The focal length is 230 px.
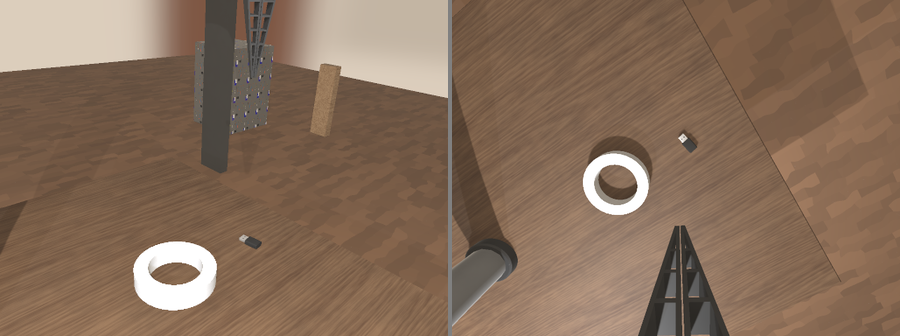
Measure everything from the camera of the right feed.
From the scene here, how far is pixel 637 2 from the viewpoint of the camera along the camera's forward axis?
1.133 feet

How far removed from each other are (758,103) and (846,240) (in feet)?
2.78

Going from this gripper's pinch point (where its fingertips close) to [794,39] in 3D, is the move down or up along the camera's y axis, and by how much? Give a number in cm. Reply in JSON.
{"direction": "up", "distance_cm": 55.0}

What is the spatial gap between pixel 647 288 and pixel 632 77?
426 mm

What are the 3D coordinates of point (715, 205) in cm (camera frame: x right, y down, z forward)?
(7.6, 7.1, 43.9)

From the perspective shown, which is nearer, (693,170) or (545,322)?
(693,170)

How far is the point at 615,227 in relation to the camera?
1.475 feet

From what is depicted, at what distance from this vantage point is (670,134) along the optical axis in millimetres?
401

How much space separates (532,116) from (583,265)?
1.004 feet

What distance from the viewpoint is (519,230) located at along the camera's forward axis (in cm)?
44.8

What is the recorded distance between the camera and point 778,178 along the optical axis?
0.43 meters

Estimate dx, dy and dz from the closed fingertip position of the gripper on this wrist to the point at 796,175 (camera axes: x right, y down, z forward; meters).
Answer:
(0.561, -0.005, 0.916)

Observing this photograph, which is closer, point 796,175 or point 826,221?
point 796,175

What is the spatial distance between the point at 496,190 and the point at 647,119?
1.032 ft

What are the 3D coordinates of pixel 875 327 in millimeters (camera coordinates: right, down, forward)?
(1158, 930, 1322)

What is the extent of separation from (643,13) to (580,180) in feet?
0.98

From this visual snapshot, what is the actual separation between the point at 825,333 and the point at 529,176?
1.75m

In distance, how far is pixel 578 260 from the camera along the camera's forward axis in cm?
46.9

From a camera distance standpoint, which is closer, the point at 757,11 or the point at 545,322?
the point at 545,322

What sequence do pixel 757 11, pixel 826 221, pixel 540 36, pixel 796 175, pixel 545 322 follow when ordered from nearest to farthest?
1. pixel 540 36
2. pixel 545 322
3. pixel 757 11
4. pixel 796 175
5. pixel 826 221

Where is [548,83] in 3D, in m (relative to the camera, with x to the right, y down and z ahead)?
(-0.211, -0.140, 0.375)

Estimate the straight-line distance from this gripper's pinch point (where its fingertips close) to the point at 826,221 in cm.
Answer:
125.6

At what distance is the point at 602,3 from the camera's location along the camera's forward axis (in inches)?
13.60

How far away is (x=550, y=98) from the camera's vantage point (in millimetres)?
382

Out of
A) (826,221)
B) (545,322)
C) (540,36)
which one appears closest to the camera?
(540,36)

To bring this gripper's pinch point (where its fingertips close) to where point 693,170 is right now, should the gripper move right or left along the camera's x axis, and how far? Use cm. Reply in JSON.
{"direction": "right", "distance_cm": 2.9}

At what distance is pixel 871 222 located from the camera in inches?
44.62
